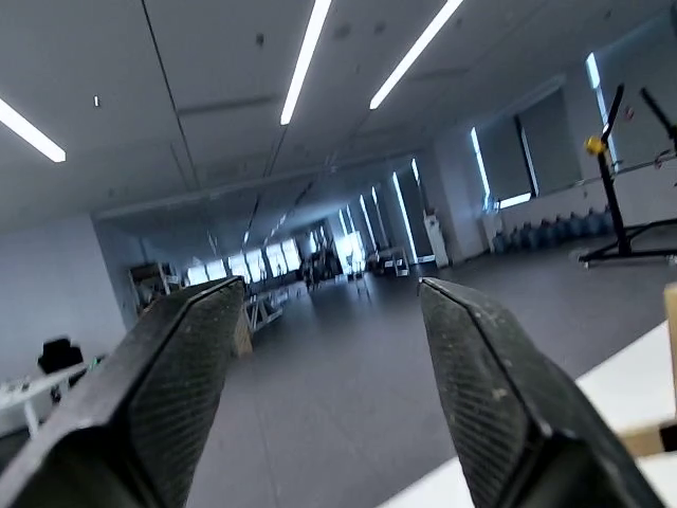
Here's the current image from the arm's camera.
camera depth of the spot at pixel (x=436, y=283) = 8.8 centimeters
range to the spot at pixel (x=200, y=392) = 7.3 centimeters
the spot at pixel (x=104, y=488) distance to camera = 5.0 centimeters
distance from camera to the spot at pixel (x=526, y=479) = 5.1 centimeters
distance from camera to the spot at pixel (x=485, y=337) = 6.2 centimeters
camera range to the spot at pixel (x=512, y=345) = 6.0 centimeters
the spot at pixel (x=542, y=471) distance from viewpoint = 4.9 centimeters
